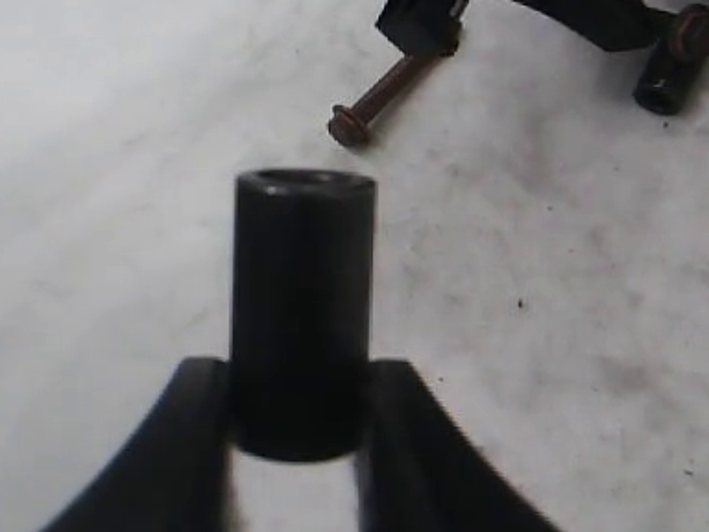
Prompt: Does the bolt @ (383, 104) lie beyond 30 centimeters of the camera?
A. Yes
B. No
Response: A

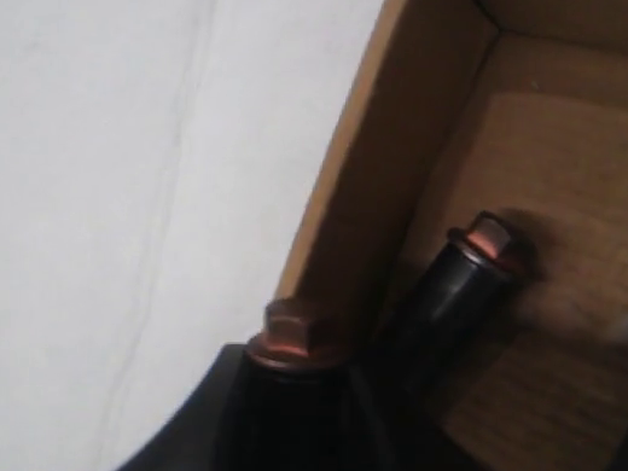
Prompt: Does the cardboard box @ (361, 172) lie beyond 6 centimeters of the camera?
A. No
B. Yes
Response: B

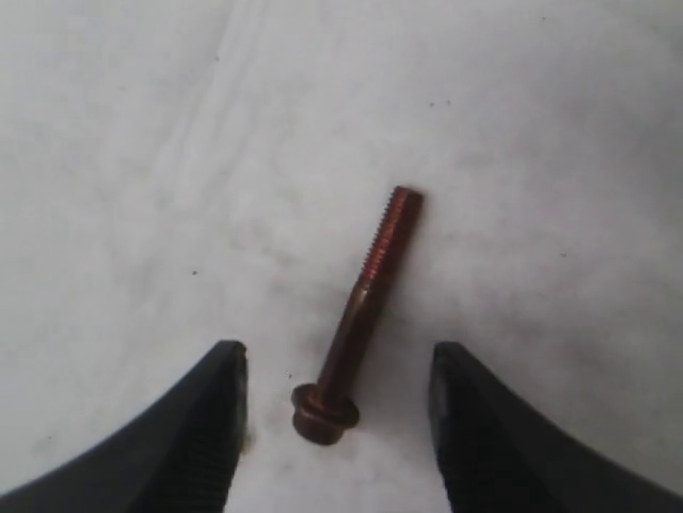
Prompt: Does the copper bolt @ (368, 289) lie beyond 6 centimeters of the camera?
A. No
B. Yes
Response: B

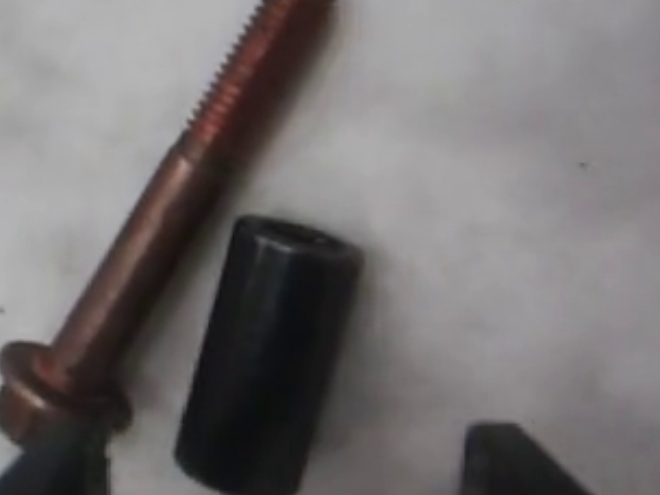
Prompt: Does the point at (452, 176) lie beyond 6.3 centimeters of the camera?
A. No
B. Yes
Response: B

